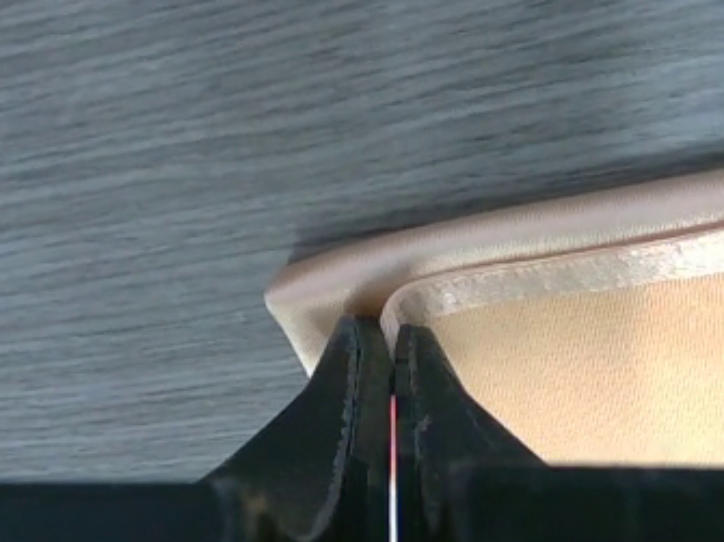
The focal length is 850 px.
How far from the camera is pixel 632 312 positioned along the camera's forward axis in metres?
0.146

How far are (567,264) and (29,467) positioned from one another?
132 millimetres

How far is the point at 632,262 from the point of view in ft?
0.462

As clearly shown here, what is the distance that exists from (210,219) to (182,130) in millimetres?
17

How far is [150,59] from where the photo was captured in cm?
14.8

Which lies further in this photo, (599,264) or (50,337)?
(50,337)

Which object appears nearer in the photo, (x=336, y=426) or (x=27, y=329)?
(x=336, y=426)

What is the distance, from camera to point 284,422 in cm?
9.8

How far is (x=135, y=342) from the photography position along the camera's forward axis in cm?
17.6

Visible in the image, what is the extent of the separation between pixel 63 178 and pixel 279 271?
44mm

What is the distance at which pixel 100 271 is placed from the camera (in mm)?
170

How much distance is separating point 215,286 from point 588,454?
7.9 centimetres

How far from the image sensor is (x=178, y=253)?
16.5 cm

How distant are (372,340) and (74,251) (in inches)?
2.76

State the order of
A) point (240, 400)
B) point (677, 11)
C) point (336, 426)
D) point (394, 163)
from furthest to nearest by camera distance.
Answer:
1. point (240, 400)
2. point (394, 163)
3. point (677, 11)
4. point (336, 426)

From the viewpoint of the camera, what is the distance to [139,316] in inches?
6.82

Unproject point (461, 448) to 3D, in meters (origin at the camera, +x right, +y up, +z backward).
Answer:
(0.010, -0.018, -0.089)

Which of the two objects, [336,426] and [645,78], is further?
[645,78]

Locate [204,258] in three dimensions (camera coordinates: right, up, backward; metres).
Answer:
(-0.030, 0.003, -0.164)

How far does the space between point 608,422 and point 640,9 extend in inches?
2.96

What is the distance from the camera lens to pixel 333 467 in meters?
0.084

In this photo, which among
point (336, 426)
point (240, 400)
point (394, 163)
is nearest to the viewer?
point (336, 426)

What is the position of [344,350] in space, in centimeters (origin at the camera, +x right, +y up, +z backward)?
(-0.2, -1.2, -12.6)
